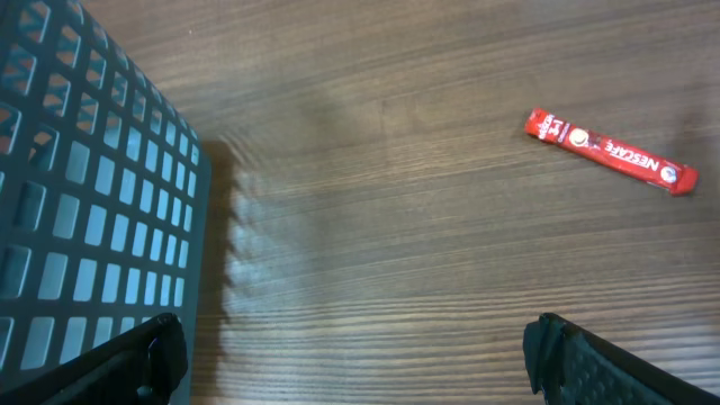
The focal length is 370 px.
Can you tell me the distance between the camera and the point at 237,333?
37.2 centimetres

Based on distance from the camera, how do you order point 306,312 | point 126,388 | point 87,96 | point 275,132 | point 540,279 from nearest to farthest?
point 126,388 → point 87,96 → point 540,279 → point 306,312 → point 275,132

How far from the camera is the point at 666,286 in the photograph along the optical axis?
1.038 feet

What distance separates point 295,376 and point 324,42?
39.0cm

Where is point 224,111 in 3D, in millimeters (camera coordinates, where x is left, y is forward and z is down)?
(173, 459, -116)

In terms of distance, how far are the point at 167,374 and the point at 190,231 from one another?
306mm

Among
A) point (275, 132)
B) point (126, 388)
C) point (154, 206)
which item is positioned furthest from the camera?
point (275, 132)

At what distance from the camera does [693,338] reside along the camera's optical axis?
0.302 metres

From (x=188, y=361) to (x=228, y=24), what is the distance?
0.432m

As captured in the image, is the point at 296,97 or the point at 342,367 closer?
the point at 342,367

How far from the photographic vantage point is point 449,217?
1.210 ft

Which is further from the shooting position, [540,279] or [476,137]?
[476,137]

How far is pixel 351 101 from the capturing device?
0.431 metres

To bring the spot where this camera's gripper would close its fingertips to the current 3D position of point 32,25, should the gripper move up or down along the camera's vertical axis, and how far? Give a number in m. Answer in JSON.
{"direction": "up", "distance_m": 0.138}

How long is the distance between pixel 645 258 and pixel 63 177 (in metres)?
0.456

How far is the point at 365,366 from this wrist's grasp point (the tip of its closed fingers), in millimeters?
273

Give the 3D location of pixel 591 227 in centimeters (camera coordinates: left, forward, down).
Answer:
(-21.6, 34.2, 2.3)

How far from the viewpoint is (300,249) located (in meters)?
0.387

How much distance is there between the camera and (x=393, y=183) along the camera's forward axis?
390 millimetres

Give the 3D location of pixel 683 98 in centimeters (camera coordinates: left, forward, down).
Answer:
(-32.3, 36.3, -10.6)

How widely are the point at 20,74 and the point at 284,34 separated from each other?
1.083 feet

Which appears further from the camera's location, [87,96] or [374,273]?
[374,273]

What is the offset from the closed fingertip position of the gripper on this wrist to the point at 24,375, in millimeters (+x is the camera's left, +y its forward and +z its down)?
(179, 98, 58)

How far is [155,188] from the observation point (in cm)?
31.1

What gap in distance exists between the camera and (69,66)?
23.4 centimetres

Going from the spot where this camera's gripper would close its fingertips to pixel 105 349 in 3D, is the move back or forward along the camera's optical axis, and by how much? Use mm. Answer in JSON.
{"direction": "back", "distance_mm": 23}

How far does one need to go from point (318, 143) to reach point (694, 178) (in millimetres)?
369
